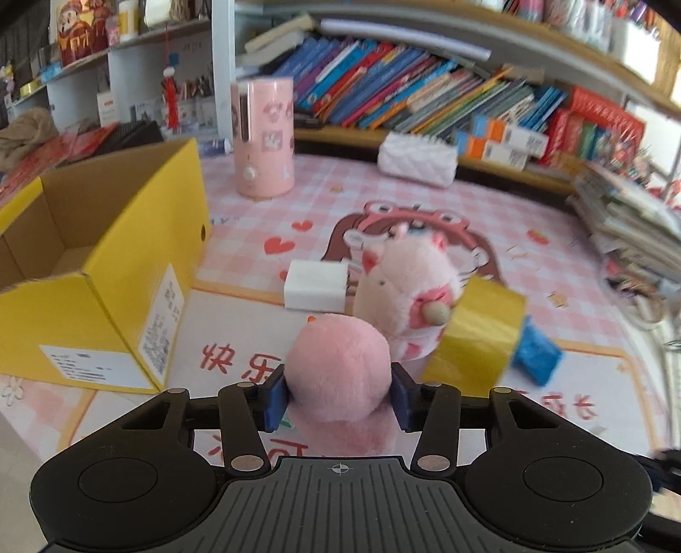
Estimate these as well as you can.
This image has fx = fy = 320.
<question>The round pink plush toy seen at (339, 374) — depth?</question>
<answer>114 mm</answer>
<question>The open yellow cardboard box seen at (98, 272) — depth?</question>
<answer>128 mm</answer>
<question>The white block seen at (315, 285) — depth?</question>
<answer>254 mm</answer>
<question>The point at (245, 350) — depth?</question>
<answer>233 mm</answer>
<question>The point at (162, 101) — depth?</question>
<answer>685 mm</answer>
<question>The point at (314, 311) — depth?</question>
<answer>266 mm</answer>
